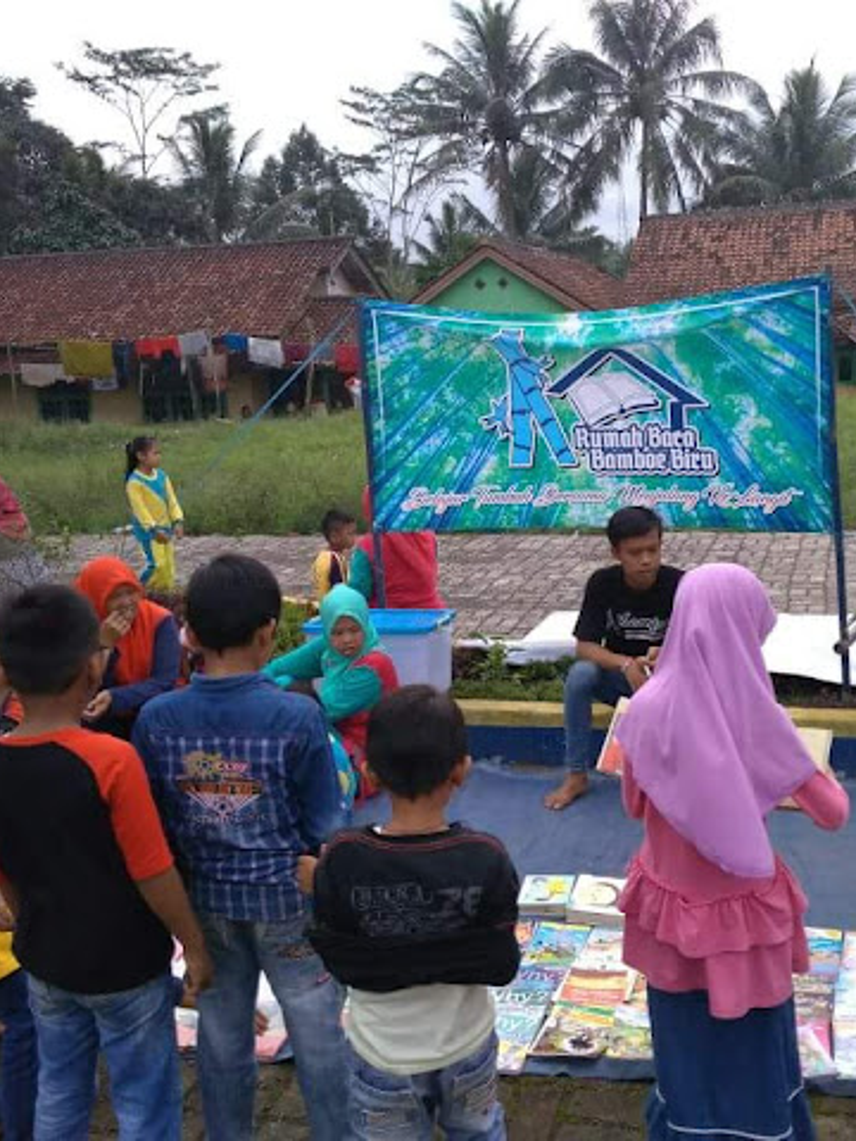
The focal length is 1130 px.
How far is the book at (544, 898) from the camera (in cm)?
388.3
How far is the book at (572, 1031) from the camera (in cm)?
318.0
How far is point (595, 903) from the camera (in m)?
3.838
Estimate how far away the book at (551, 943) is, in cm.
365.8
